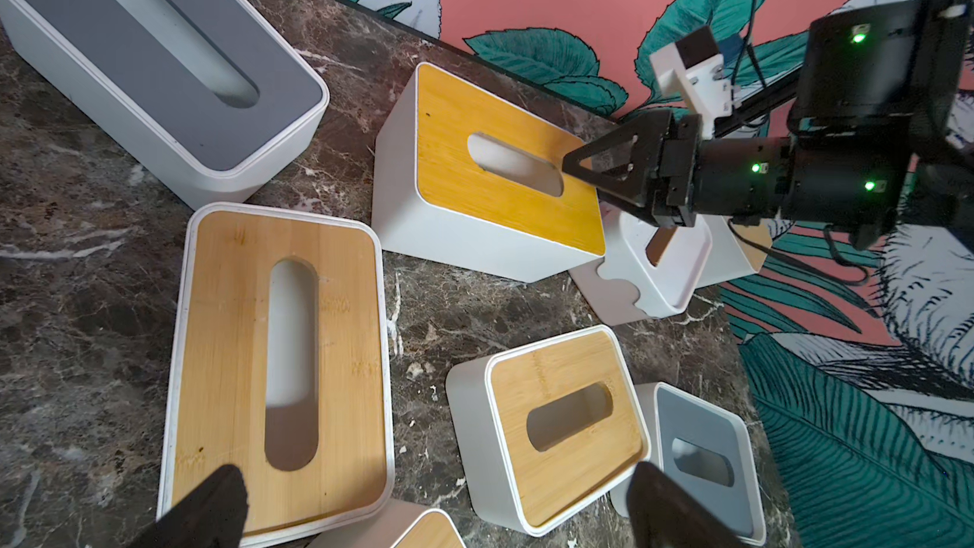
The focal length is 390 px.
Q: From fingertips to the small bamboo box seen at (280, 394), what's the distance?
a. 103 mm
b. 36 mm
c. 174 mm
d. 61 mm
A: c. 174 mm
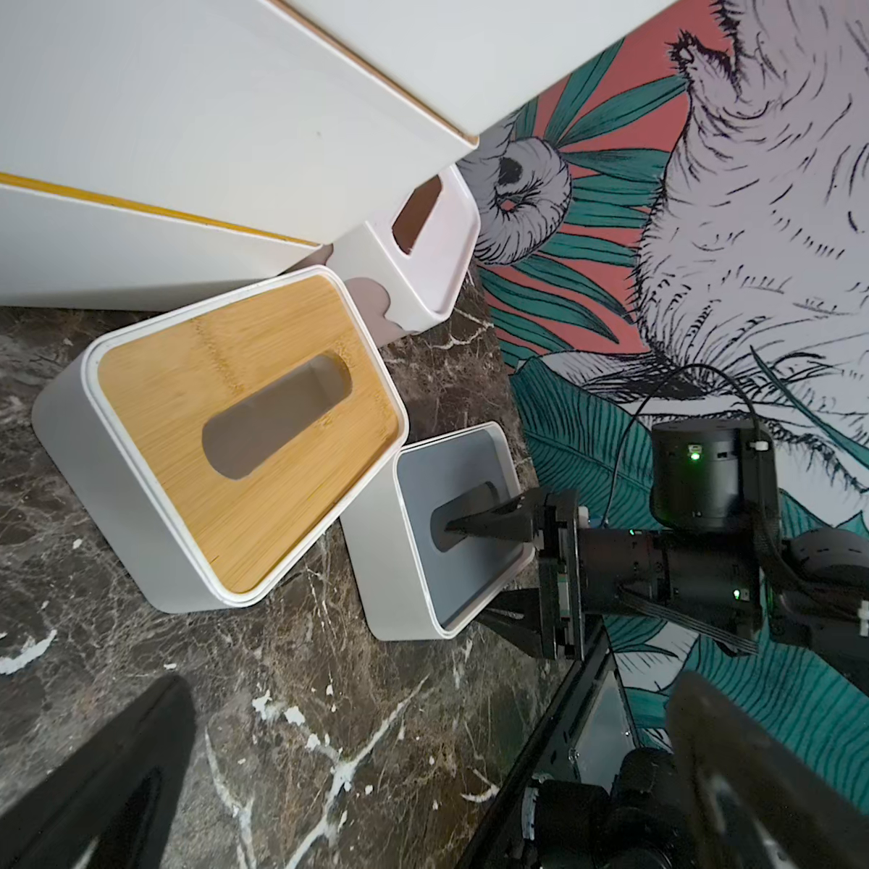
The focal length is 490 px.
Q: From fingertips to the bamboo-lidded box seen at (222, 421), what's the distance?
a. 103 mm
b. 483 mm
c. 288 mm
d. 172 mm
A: d. 172 mm
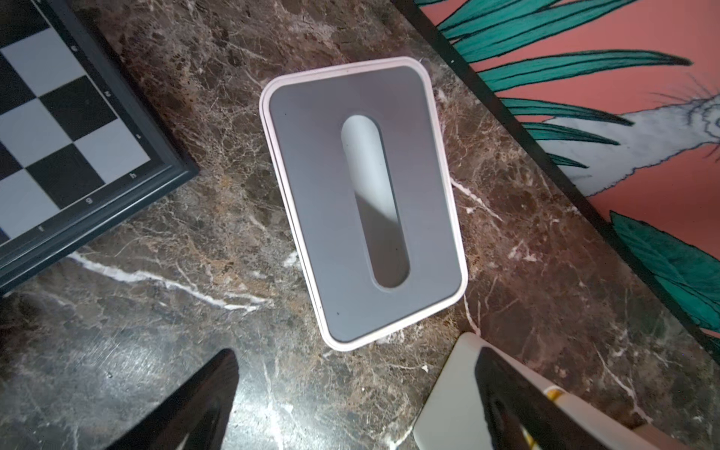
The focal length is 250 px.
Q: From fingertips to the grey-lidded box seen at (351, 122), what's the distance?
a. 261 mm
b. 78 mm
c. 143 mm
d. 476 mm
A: c. 143 mm
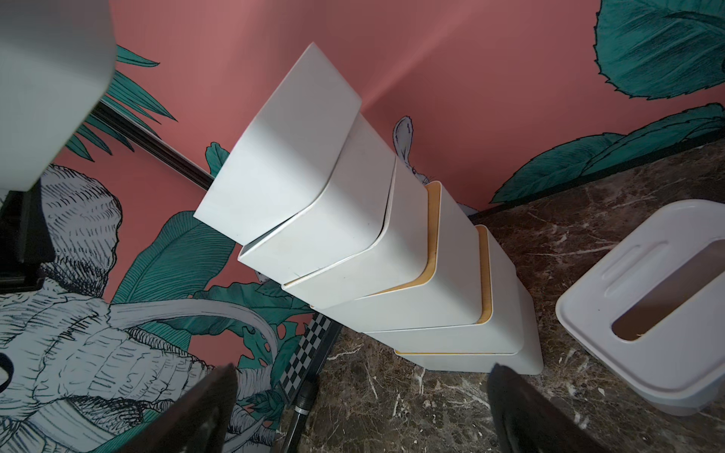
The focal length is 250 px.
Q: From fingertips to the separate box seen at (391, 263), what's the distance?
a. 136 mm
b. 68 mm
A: a. 136 mm
